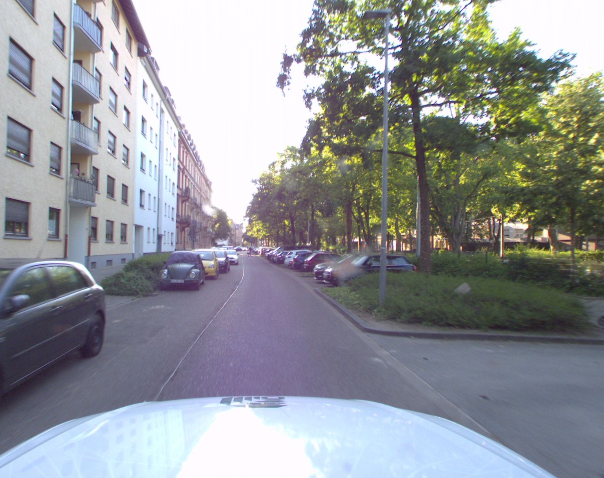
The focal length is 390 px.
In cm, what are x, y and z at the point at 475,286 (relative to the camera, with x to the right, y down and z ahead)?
(410, 116, 1027)

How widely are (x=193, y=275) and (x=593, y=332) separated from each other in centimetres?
1130

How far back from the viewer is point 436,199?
31.2 meters

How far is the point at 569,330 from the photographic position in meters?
8.33

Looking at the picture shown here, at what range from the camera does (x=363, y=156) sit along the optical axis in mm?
13178

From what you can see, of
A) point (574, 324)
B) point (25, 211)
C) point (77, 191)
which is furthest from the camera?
point (77, 191)

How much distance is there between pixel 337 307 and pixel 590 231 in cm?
1182

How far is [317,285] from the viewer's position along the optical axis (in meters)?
17.4

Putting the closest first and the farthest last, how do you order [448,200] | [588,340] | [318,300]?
1. [588,340]
2. [318,300]
3. [448,200]

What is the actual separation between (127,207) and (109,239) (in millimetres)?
4224

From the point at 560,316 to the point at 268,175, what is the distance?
136 ft

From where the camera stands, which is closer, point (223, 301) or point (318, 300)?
point (223, 301)

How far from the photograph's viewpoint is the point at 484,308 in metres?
8.56

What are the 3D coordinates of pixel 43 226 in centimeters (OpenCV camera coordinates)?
(-1051, -49, 1466)

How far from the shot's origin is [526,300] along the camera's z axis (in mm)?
8594

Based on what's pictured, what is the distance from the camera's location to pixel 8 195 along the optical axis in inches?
480

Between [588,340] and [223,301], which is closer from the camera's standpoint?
[588,340]

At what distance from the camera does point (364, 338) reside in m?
6.96

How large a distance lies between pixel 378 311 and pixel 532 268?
12.1 m

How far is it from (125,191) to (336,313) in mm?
22441

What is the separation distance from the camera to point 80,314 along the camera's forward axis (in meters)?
4.79

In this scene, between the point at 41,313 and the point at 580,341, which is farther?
the point at 580,341

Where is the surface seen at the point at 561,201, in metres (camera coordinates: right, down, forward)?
(9.55, -1.37, 16.44)
